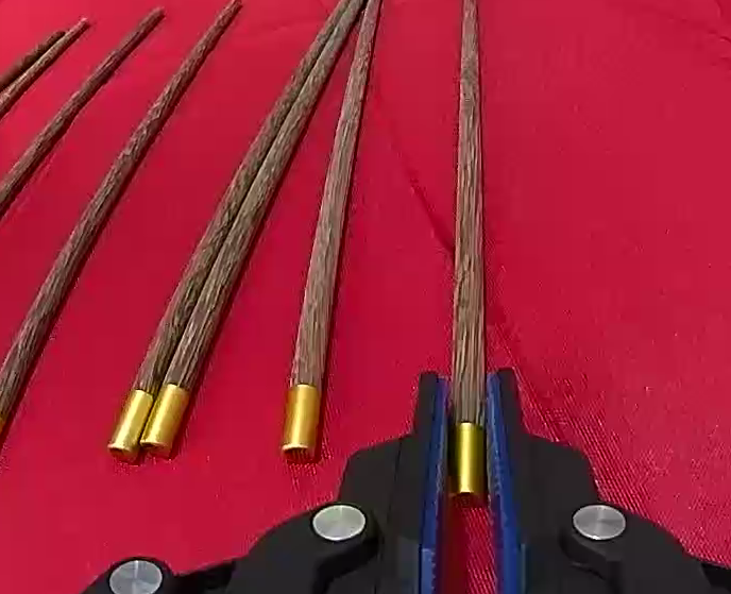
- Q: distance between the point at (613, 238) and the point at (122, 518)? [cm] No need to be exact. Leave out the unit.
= 14
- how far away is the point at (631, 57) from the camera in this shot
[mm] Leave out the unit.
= 222
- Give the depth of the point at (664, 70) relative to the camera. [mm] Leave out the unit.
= 214
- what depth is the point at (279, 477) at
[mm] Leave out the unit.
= 132
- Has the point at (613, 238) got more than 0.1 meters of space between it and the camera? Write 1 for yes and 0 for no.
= 1
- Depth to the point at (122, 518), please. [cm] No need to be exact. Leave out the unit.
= 13
